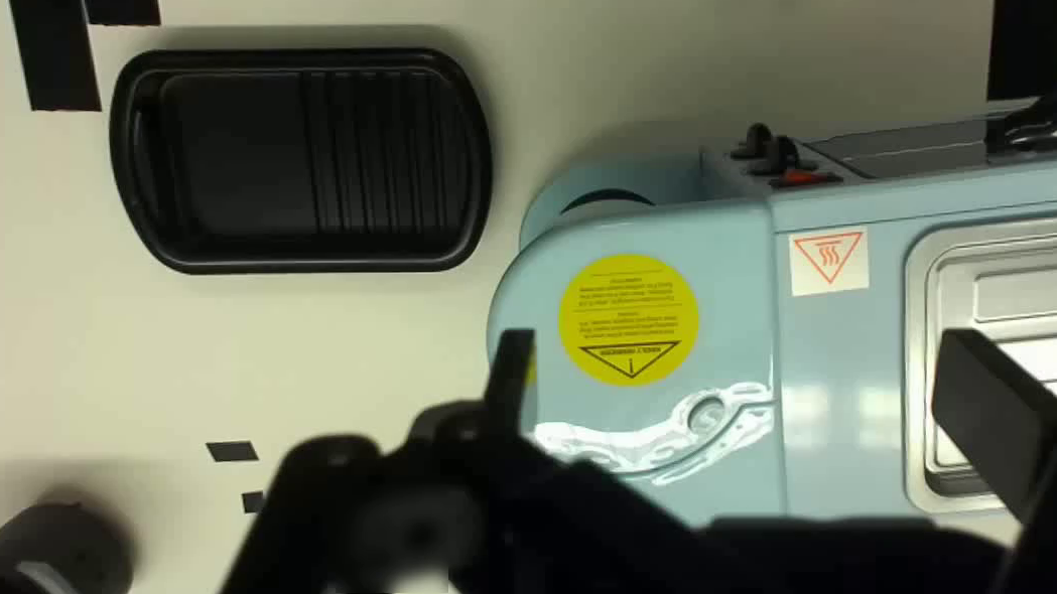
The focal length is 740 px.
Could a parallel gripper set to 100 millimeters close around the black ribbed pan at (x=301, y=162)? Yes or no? No
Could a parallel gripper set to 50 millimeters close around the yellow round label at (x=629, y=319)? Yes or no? No
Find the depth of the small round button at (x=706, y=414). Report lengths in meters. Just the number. 0.355
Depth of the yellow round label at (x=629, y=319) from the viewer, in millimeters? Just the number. 344
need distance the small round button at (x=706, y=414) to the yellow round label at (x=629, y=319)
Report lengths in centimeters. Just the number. 6.1
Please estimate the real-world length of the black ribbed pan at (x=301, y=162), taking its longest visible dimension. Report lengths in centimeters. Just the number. 26.5
